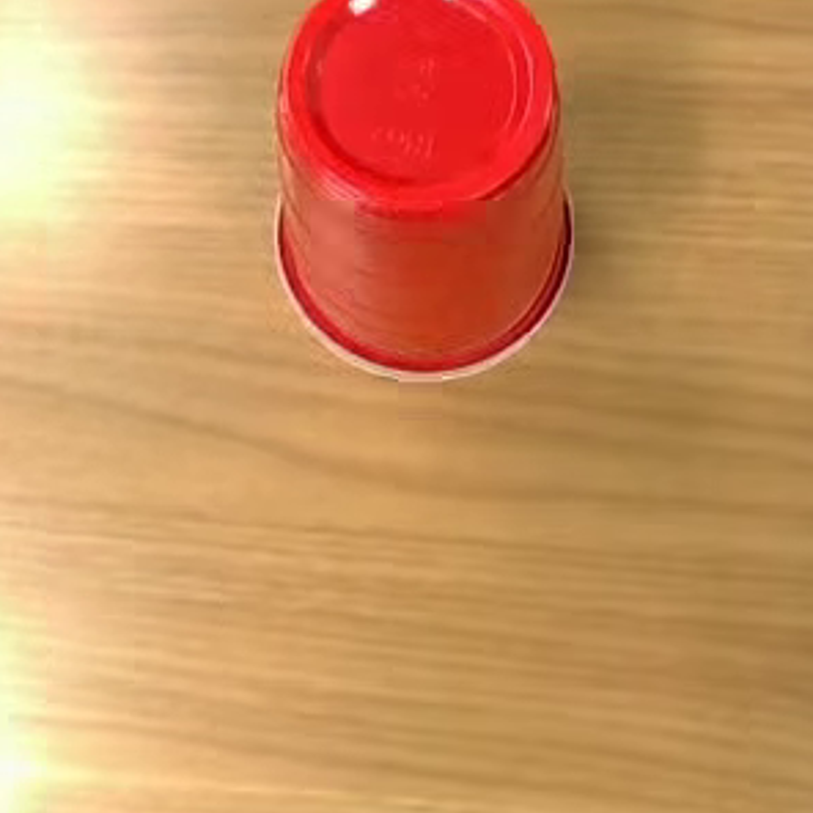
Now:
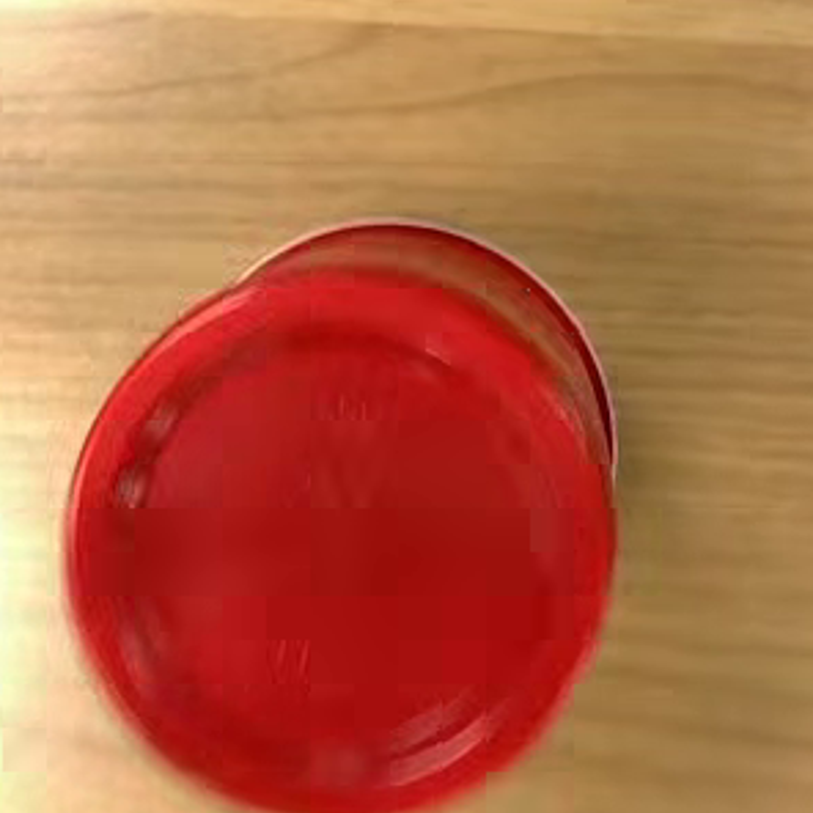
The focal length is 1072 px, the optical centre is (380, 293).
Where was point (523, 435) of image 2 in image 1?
[514, 19]
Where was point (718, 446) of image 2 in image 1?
[643, 228]
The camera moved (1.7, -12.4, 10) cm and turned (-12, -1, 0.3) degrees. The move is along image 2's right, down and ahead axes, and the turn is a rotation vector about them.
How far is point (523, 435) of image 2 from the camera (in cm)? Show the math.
Match in image 1: (514, 19)
Lens distortion: small
Corrected for the turn = (514, 19) rotated by (12, 1, -0.3) degrees = (543, -240)
Shift in y = -240 − 435 = -675 px
Pixels from centre = -240 − 293 = -533 px
Depth = (focal length × move down − pixels from centre × move ahead) ÷ shift = (1072 × (-12.4) − (-533) × 10) ÷ (-675) = (-13292.8 − (-5330)) ÷ (-675) = -7962.8 ÷ (-675) = 11.8 cm
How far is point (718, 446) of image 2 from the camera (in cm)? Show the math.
Match in image 1: (643, 228)
Lens distortion: small
Corrected for the turn = (643, 228) rotated by (12, 1, -0.3) degrees = (672, -6)
Shift in y = -6 − 446 = -452 px
Pixels from centre = -6 − 293 = -299 px
Depth = (focal length × move down − pixels from centre × move ahead) ÷ shift = (1072 × (-12.4) − (-299) × 10) ÷ (-452) = (-13292.8 − (-2990)) ÷ (-452) = -10302.8 ÷ (-452) = 22.8 cm
